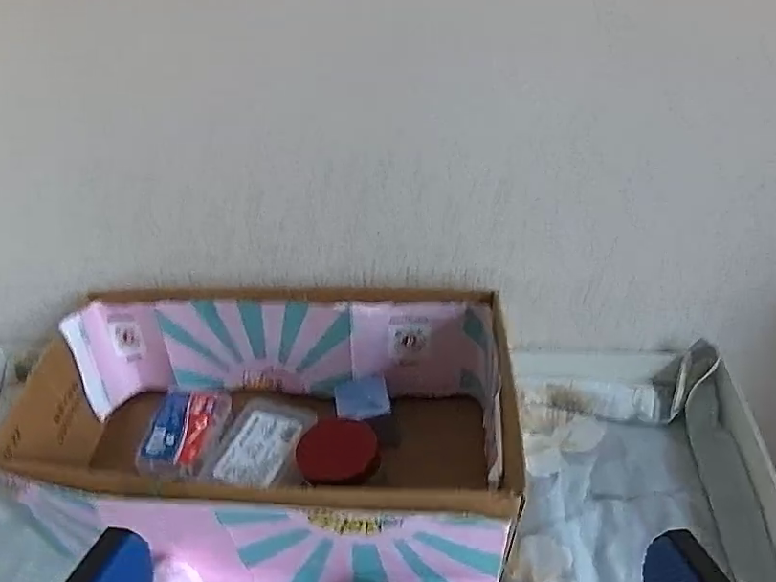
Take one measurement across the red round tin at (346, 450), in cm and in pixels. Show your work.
Physical size ~ 5.2 cm
Edge pixels: (294, 450), (380, 450)
Size in pixels = 380 - 294 = 86 px
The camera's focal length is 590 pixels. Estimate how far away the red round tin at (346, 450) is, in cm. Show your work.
Distance = focal length * physical size / size in pixels = 590 * 5.2 / 86 = 35.7 cm
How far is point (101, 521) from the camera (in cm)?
28.6
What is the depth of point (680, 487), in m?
0.36
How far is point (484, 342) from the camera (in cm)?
37.9
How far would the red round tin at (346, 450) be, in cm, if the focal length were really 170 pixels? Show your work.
Distance = focal length * physical size / size in pixels = 170 * 5.2 / 86 = 10.3 cm
